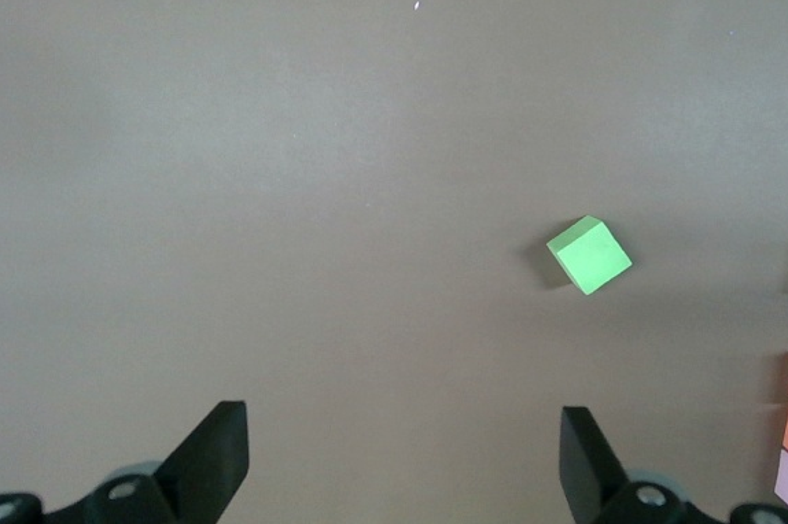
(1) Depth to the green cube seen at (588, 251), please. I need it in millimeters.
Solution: 579mm
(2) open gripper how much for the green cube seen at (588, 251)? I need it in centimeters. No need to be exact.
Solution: 6cm
